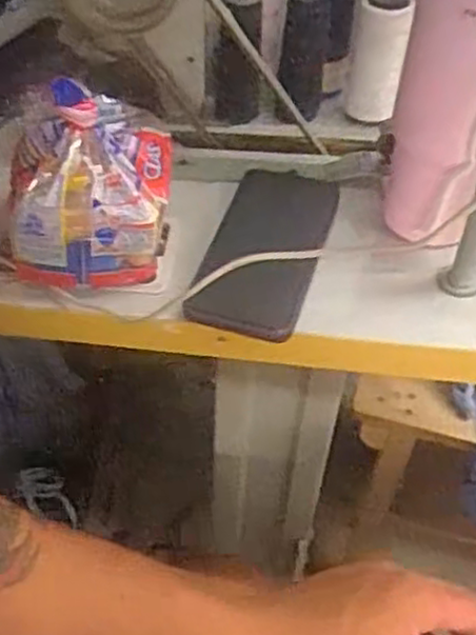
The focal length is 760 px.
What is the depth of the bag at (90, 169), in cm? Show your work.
Opposite edges: (72, 77), (72, 287)
Physical span ~ 15.2 cm
Span in the image = 287 - 77 = 210 px
Distance from the camera = focal length * physical span / span in the image = 760 * 15.2 / 210 = 55.0 cm
